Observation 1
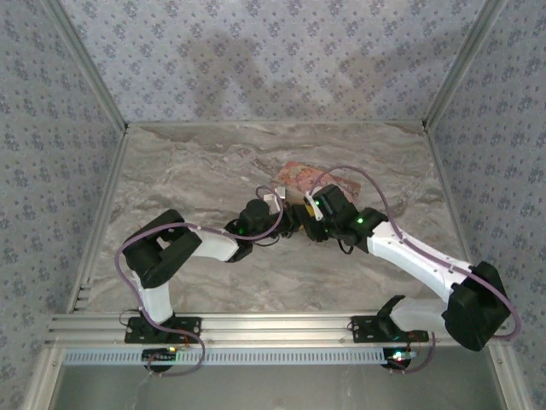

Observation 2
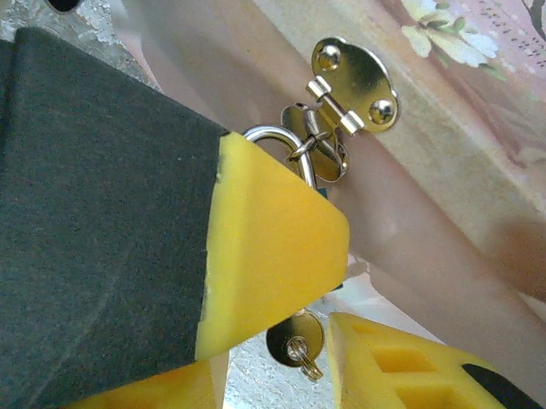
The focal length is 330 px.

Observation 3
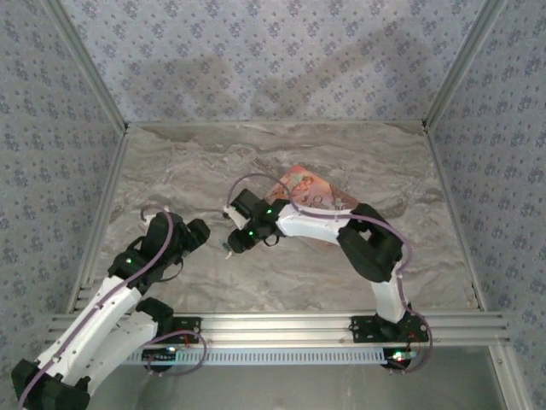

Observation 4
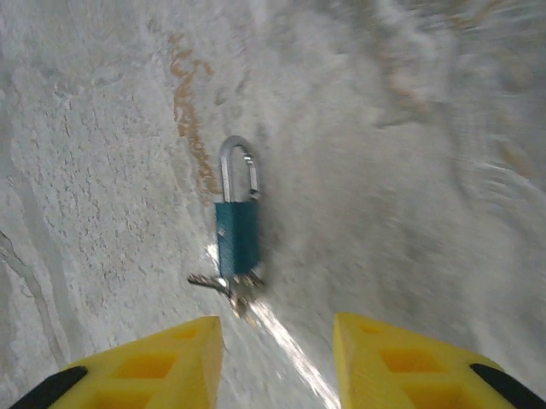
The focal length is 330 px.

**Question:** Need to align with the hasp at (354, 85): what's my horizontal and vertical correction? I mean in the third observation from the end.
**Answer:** right: 1.8 cm, then up: 6.4 cm

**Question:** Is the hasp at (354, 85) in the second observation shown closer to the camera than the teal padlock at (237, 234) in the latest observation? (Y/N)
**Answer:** Y

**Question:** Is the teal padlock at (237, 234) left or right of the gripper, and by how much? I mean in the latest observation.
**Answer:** left: 1.3 cm

